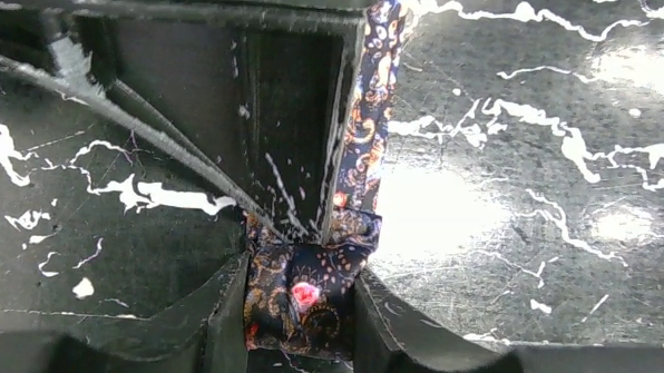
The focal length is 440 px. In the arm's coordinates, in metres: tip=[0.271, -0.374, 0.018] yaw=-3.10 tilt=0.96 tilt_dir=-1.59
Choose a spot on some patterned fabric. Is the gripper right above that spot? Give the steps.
Patterned fabric: at (299, 310)
Spot straight below the gripper: (303, 269)
Error right in the picture ~ -0.002 m
Error up in the picture ~ -0.010 m
Picture right, in the arm's axes = (cos(yaw), sin(yaw)) = (cos(-3.10), sin(-3.10)) = (-0.999, -0.042)
Picture up, in the arm's axes = (-sin(yaw), cos(yaw)) = (0.042, -0.999)
Move = error right * picture right + error up * picture up = -0.002 * (-0.999, -0.042) + (-0.010) * (0.042, -0.999) = (0.002, 0.010) m
Target = tip + move = (0.271, -0.374) + (0.002, 0.010) = (0.273, -0.364) m
Distance to move = sqrt(0.002**2 + 0.010**2) = 0.010 m
Lined up (within 0.02 m)? 0.010 < 0.02, so yes
